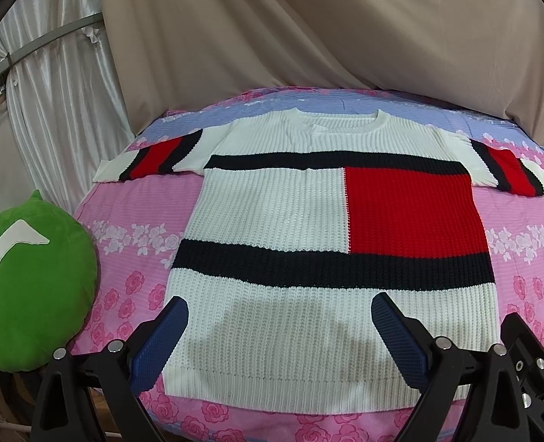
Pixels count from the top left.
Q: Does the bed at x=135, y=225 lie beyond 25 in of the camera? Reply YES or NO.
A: NO
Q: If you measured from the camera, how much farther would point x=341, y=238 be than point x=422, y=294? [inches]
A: roughly 2.4 in
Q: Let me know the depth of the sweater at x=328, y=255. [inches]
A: roughly 10.0 in
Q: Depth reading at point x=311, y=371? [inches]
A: roughly 7.1 in
